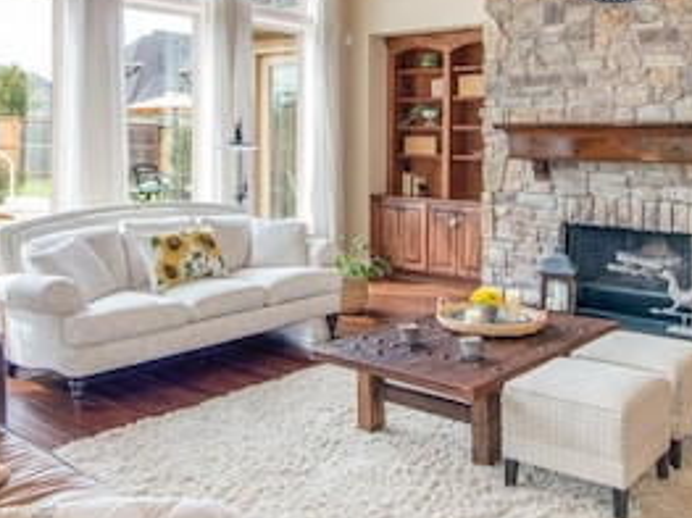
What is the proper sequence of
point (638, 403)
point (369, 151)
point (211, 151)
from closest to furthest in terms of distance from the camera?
point (638, 403), point (211, 151), point (369, 151)

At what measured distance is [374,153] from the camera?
799 centimetres

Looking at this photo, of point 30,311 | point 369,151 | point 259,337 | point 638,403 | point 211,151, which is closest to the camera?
point 638,403

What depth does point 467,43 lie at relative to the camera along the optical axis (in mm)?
7295

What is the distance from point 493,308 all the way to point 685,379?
2.96ft

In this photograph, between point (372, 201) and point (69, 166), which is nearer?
point (69, 166)

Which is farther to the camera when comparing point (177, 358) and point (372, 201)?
point (372, 201)

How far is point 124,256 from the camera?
5.01 m

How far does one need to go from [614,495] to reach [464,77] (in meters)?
5.17

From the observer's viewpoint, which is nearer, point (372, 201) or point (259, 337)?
point (259, 337)

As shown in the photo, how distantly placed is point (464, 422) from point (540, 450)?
1.56ft

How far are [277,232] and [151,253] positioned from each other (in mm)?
935

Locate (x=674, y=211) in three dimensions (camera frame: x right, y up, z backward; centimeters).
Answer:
(236, 35, -571)

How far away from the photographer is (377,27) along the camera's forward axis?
7.63 m

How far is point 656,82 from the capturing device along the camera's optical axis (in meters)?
5.65

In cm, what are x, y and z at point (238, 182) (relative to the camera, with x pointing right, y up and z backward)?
(-88, 65, -675)

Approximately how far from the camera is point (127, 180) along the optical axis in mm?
6001

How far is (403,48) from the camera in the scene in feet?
25.7

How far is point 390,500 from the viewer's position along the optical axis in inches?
125

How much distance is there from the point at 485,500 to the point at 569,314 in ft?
4.49

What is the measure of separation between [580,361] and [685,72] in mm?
3076

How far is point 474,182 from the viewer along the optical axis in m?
7.79

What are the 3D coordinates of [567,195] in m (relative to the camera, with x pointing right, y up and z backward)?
(1.73, 0.50, -6.25)
